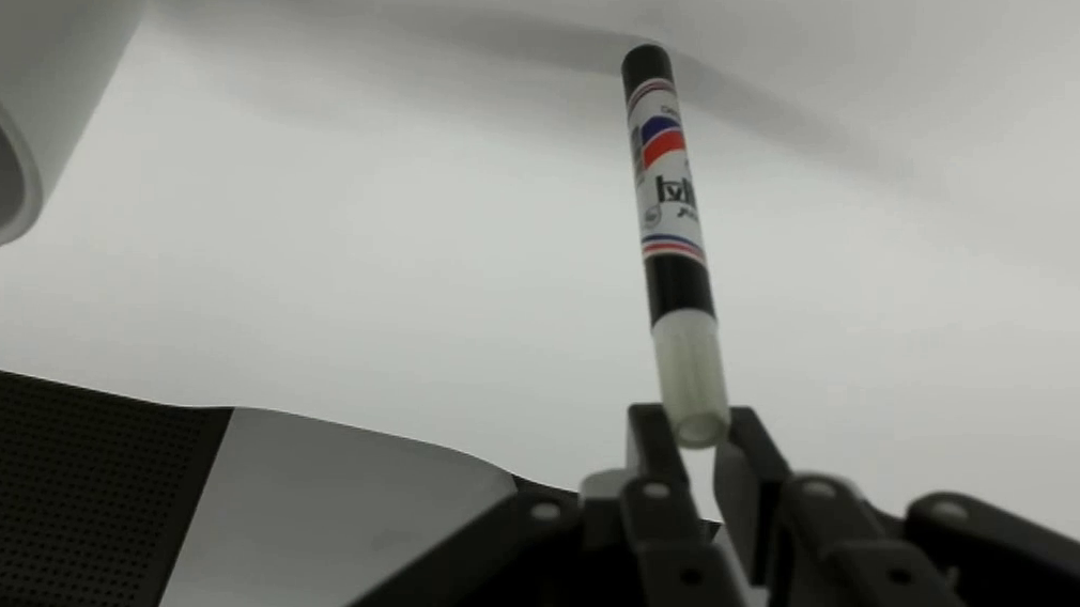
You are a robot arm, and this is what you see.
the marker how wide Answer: approximately 1.4 centimeters
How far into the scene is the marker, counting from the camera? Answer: approximately 19.4 centimeters
